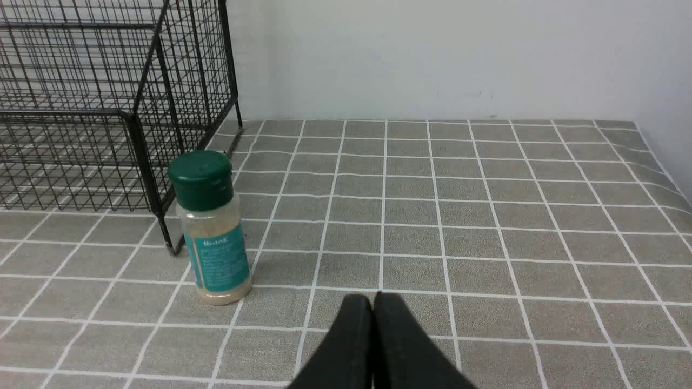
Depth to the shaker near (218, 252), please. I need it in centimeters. Roughly 30.3 cm.
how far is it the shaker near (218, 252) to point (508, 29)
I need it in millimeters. That's roughly 402 mm.
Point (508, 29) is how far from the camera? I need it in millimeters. Close to 531 mm.
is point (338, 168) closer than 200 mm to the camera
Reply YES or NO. NO.
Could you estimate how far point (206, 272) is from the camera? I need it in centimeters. Approximately 31.3 cm.
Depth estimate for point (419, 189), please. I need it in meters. 0.446 m.
